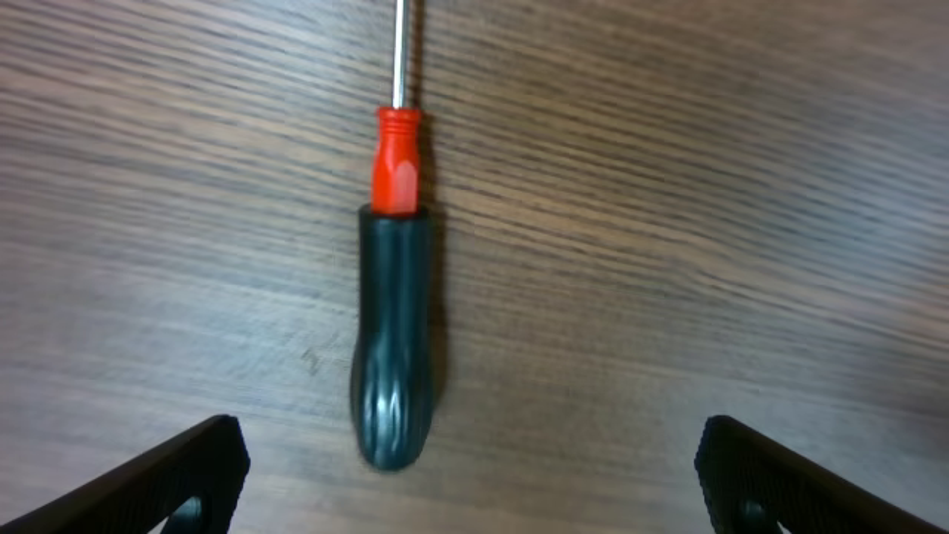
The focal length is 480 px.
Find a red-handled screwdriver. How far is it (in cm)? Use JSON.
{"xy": [390, 386], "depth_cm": 12.5}
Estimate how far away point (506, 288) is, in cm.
13.6
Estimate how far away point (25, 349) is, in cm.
14.7
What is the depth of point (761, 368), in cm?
14.3
